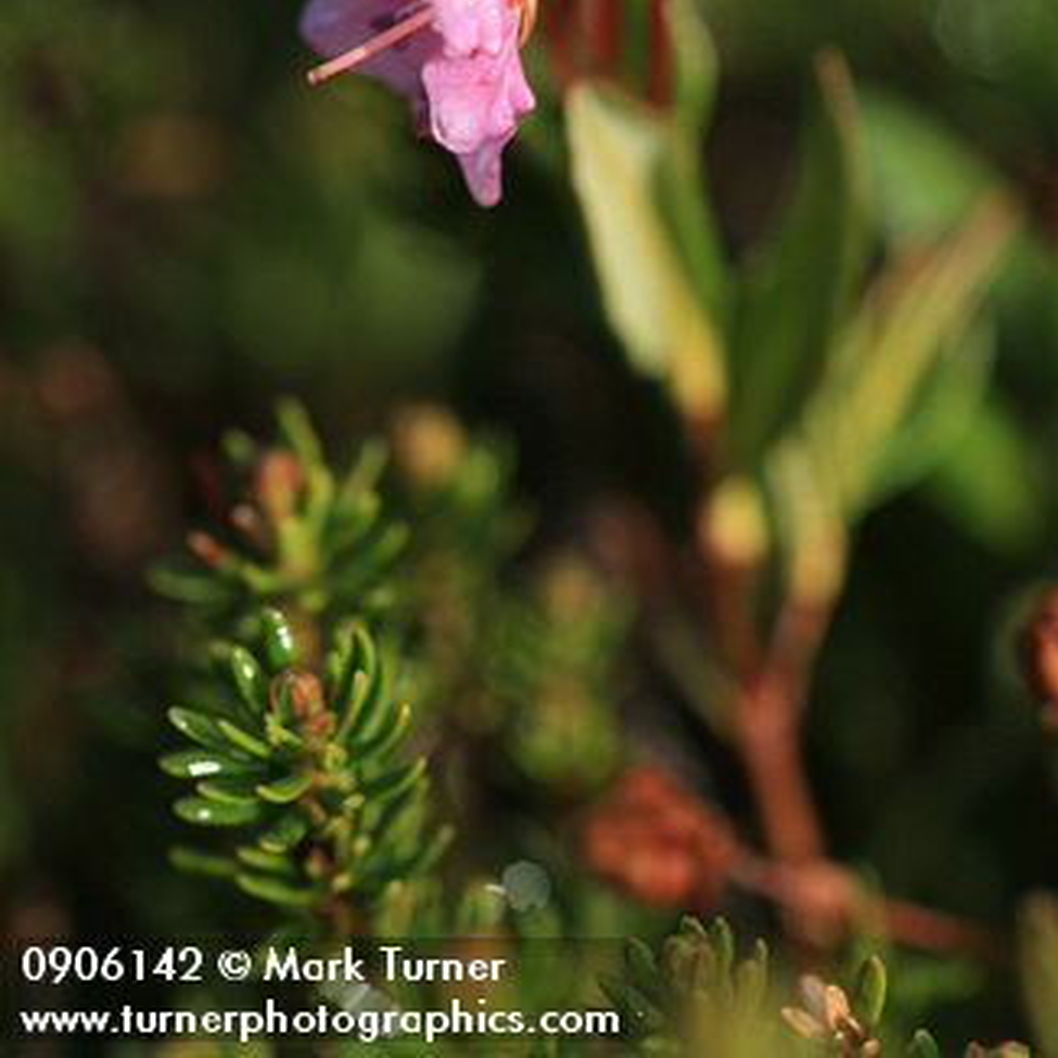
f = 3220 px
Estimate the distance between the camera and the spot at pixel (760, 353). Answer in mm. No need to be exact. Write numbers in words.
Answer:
One hundred twenty-six millimetres
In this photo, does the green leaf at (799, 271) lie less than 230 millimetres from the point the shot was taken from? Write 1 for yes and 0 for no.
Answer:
1
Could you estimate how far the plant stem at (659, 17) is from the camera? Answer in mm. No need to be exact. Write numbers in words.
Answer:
One hundred sixteen millimetres
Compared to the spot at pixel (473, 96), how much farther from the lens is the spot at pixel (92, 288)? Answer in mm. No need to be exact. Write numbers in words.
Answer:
Fifty-two millimetres
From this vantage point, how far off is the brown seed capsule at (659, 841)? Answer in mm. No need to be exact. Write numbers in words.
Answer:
One hundred twenty-three millimetres
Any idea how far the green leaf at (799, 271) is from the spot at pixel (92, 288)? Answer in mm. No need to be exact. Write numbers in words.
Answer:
Forty-eight millimetres
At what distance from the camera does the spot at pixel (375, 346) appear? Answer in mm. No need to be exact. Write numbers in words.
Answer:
One hundred sixty-five millimetres
